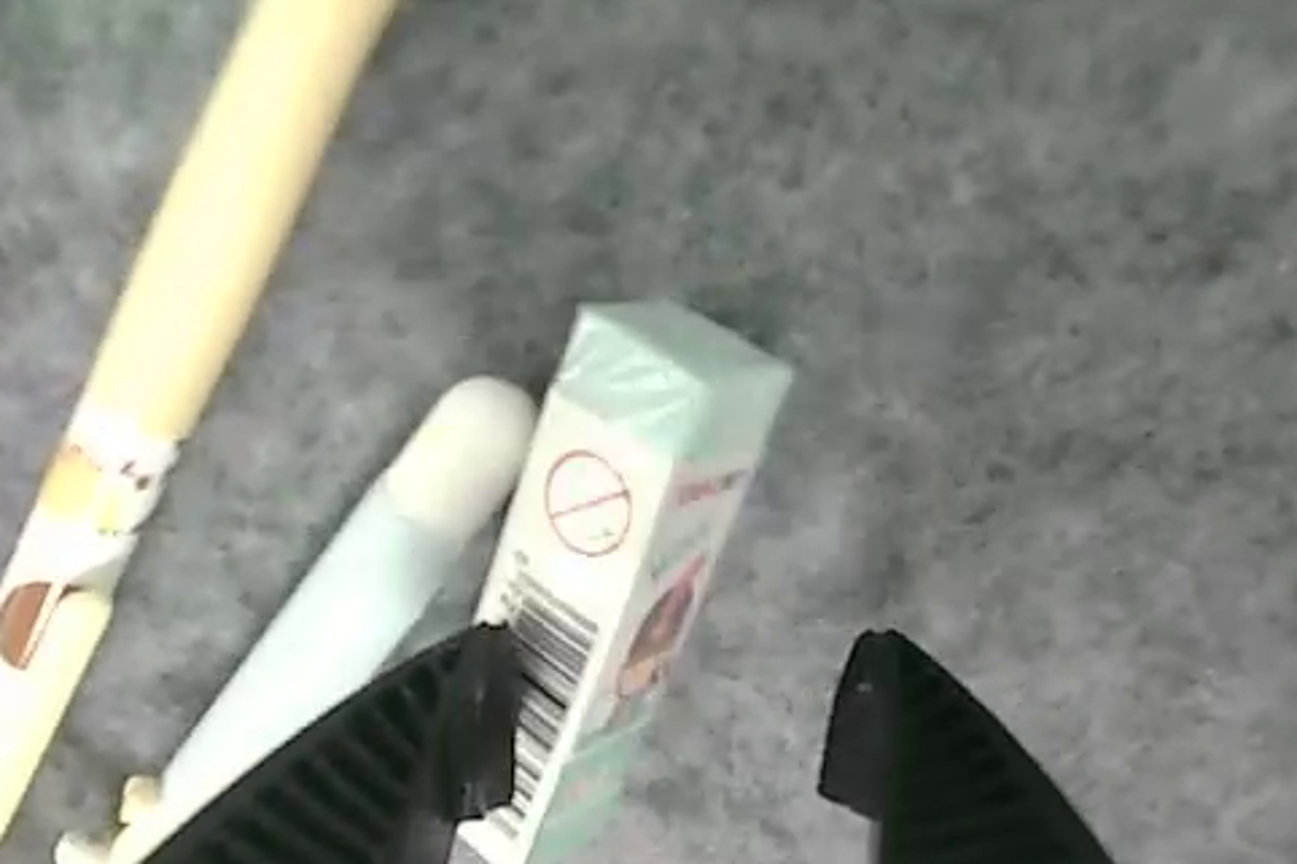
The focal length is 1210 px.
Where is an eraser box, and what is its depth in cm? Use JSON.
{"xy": [628, 553], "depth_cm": 10.8}
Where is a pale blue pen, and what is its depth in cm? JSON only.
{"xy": [359, 604], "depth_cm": 12.5}
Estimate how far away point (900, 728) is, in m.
0.11
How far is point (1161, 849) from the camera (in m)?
0.15
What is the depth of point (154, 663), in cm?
13.9
